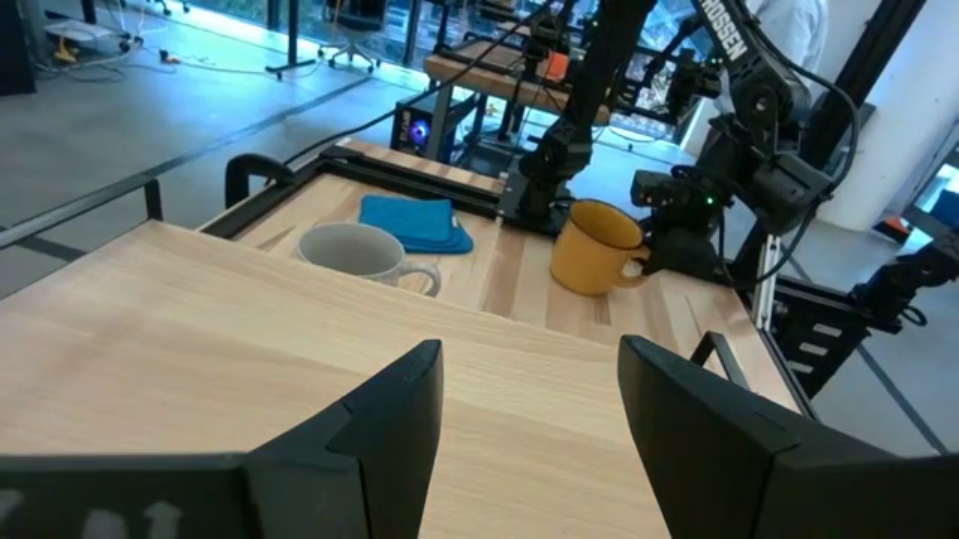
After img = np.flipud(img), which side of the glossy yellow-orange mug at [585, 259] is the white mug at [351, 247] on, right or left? left
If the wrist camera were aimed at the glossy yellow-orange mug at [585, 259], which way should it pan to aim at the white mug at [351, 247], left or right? left
